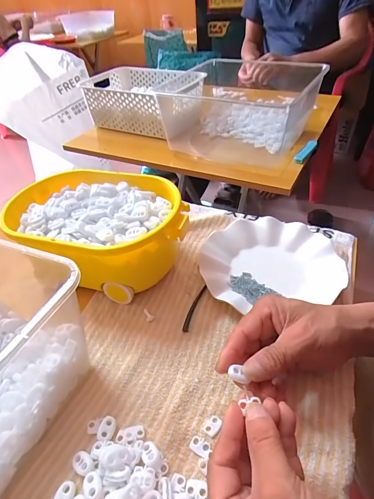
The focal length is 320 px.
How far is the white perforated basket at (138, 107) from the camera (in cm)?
86.9
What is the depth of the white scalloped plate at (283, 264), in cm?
44.3
